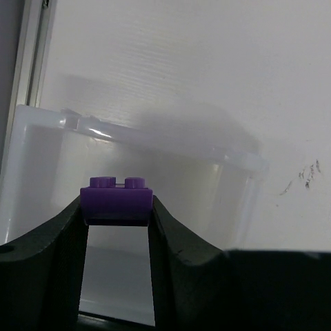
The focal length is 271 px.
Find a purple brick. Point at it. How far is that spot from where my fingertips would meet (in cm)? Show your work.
Where the fingertips would meet: pixel (118, 199), depth: about 14.9 cm
Purple brick: pixel (117, 195), depth: about 12.0 cm
Ahead = object depth - fingertip depth = 12.0 - 14.9 = -2.9 cm
Right of the fingertips: about 0.1 cm
Down from the fingertips: about -0.5 cm
Straight-line distance = sqrt(ahead^2 + right^2 + down^2) = sqrt((-2.9)^2 + 0.1^2 + (-0.5)^2) = 2.9 cm
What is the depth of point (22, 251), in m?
0.07
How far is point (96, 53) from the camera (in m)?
0.23
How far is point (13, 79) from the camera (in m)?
0.25
